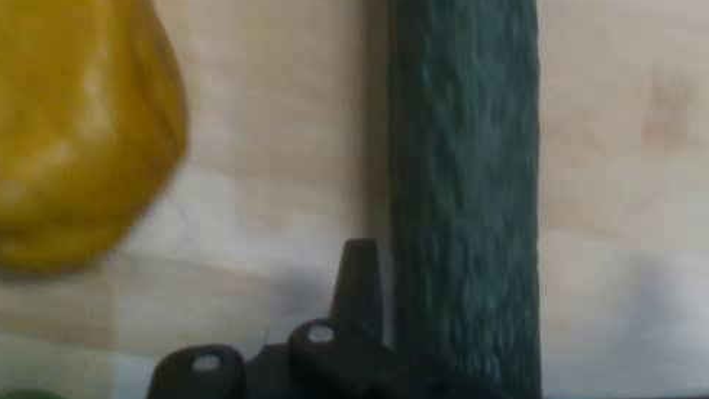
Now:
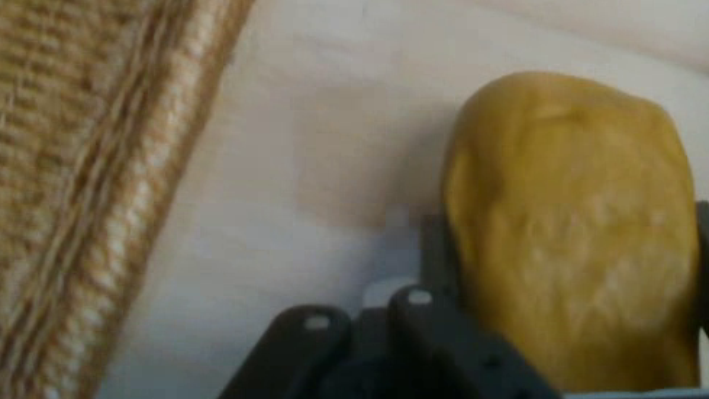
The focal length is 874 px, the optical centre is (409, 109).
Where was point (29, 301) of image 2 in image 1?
out of view
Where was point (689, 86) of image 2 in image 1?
out of view
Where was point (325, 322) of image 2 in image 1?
on the gripper
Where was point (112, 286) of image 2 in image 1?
out of view
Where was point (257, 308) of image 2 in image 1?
out of view
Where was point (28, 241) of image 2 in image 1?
out of view
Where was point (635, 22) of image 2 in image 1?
out of view
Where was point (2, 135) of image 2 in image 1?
out of view
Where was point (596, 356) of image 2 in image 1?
out of view
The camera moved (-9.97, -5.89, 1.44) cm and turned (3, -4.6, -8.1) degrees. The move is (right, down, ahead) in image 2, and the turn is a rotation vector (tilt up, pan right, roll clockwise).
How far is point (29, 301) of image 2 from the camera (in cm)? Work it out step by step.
Match in image 1: out of view, so can't triangulate
Estimated depth ≈ 22.3 cm
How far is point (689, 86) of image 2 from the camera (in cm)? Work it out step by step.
Match in image 1: out of view, so can't triangulate
Estimated depth ≈ 24.5 cm
